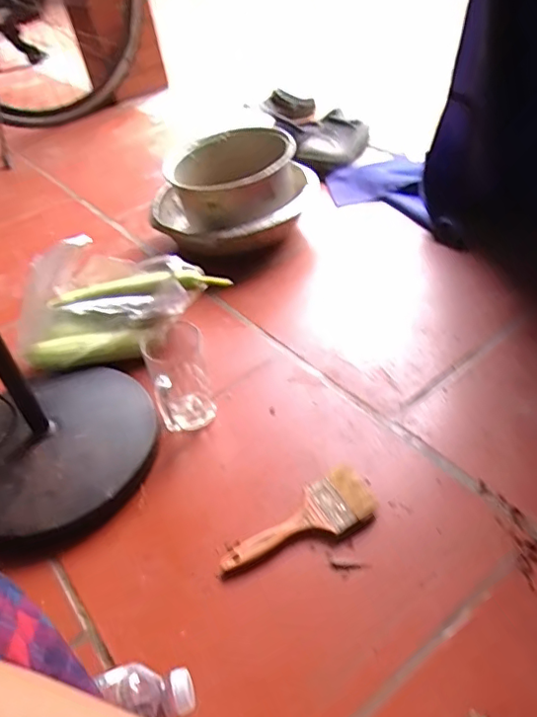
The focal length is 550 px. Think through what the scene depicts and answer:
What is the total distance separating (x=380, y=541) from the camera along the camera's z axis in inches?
22.78

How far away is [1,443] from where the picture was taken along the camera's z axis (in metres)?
0.68

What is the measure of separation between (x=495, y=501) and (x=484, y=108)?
67.0 centimetres

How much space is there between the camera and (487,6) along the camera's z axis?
824 millimetres

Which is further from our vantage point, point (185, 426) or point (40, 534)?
point (185, 426)

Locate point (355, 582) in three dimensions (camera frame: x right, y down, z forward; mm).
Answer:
(88, 225, 553)

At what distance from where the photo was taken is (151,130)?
1.65m

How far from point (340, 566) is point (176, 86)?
1833 millimetres

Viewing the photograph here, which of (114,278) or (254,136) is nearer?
(114,278)

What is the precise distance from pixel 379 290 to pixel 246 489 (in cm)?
66.1

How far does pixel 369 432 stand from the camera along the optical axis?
0.70m

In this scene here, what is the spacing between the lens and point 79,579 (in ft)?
1.93

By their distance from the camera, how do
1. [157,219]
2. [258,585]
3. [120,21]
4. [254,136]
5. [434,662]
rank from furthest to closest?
[120,21] > [254,136] > [157,219] > [258,585] > [434,662]

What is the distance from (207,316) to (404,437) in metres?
0.37

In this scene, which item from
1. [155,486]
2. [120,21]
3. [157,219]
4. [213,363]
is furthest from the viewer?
[120,21]

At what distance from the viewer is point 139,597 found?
570 millimetres

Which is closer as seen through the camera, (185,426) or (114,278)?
(185,426)

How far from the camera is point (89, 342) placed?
79.5cm

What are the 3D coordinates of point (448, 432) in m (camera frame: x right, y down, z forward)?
(0.225, 0.092, 0.687)

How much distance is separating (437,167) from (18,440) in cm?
84.6

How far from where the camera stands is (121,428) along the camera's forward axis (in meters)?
0.71

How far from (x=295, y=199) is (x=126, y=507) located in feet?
2.03

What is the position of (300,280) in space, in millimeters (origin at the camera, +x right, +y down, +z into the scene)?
(59, -143, 1013)
